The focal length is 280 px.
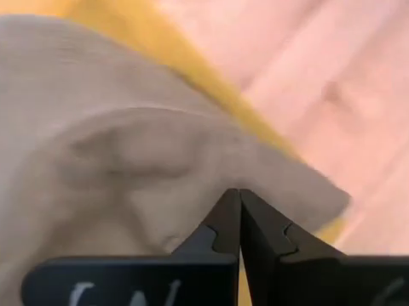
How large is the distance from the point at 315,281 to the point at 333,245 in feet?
0.66

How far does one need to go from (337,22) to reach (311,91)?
0.06 metres

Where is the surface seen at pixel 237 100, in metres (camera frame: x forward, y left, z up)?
(0.208, -0.025, 0.039)

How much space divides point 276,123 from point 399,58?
0.353 ft

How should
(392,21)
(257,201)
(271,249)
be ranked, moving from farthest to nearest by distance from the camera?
1. (392,21)
2. (257,201)
3. (271,249)

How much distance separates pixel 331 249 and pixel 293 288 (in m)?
0.02

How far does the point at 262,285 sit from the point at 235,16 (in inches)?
7.54

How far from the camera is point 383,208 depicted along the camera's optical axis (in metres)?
0.21

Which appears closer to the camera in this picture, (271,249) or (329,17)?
(271,249)

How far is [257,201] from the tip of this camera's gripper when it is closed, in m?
0.02

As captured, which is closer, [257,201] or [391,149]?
[257,201]

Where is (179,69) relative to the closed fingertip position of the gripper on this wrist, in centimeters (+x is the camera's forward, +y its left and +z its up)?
(9.8, 3.3, 8.3)

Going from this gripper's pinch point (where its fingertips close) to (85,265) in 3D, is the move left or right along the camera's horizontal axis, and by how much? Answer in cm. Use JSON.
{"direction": "left", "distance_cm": 2.9}

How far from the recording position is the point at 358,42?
0.674 ft

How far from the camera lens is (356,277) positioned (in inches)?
1.34

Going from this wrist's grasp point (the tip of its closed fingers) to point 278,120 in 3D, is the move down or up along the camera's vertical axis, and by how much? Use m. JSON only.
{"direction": "up", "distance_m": 0.045}

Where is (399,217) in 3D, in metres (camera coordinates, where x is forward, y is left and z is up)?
(0.213, -0.157, -0.052)

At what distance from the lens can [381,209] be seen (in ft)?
0.70

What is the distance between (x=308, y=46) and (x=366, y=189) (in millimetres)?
120

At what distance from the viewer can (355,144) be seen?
21.0 centimetres

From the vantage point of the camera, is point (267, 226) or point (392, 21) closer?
point (267, 226)

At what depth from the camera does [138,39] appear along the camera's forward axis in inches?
8.10

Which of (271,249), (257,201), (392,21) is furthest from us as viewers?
(392,21)

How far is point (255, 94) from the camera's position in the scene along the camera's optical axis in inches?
8.19

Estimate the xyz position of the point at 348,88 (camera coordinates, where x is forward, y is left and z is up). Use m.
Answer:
(0.207, -0.110, 0.049)

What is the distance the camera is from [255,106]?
0.684 feet

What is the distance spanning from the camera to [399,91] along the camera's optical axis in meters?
0.21
